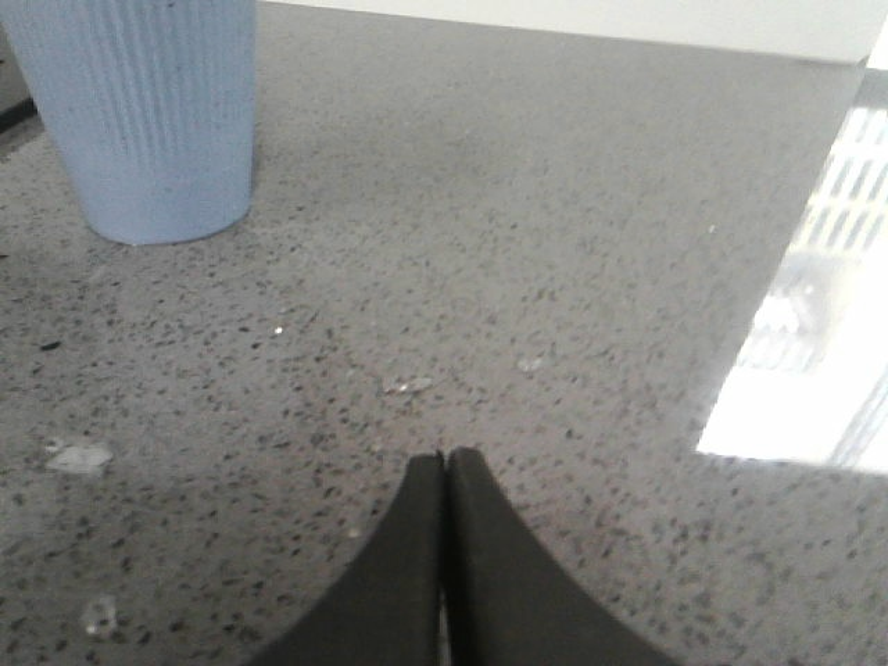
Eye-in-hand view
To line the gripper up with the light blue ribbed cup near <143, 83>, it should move 0.086m to the left and 0.065m up.
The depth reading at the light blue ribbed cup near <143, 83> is 0.195m.
